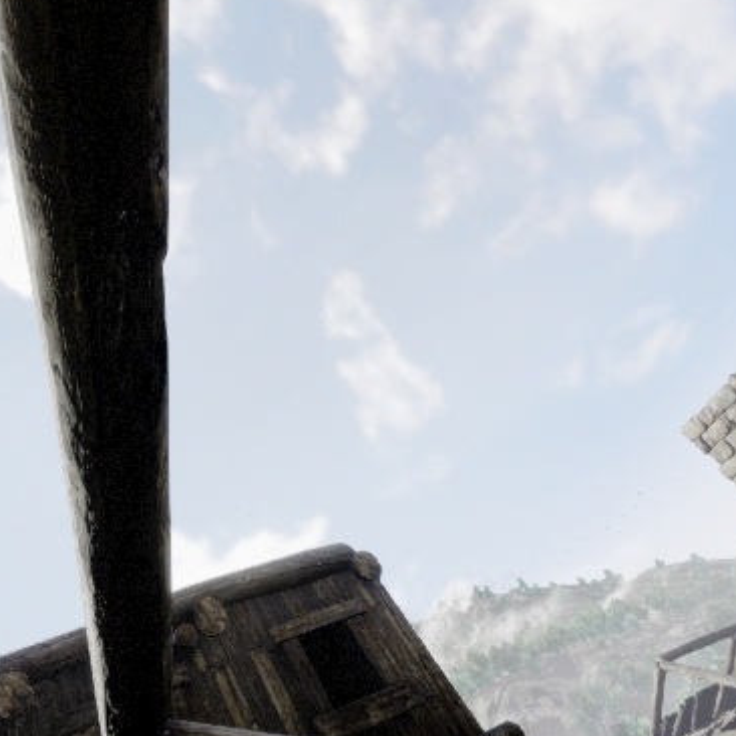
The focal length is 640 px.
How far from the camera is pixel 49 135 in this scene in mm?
1653

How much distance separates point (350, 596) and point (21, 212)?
7230 millimetres

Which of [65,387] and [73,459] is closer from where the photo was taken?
[65,387]

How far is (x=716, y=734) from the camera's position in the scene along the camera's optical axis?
22653mm

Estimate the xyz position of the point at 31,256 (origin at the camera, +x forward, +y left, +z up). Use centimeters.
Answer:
(190, 104, 34)

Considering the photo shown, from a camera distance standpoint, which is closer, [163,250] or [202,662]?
[163,250]

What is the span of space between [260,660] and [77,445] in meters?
5.63

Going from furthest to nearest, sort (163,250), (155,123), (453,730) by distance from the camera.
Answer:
1. (453,730)
2. (163,250)
3. (155,123)

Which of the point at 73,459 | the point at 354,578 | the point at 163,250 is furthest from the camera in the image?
the point at 354,578

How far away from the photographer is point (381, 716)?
22.9ft

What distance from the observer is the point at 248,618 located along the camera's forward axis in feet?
24.3

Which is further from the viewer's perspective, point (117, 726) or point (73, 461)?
point (117, 726)

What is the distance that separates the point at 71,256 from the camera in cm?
186

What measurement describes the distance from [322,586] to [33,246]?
704cm

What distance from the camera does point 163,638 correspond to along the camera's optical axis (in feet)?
11.0

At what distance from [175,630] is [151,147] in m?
6.41

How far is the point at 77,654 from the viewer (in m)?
6.34

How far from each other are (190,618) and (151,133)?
6.56m

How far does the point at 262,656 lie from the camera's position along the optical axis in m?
7.09

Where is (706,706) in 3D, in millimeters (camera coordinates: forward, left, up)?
(32810, -16736, -17069)

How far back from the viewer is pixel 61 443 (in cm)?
238

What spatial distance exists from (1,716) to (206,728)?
3194 millimetres

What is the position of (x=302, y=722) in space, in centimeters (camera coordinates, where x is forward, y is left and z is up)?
(668, 73, -384)
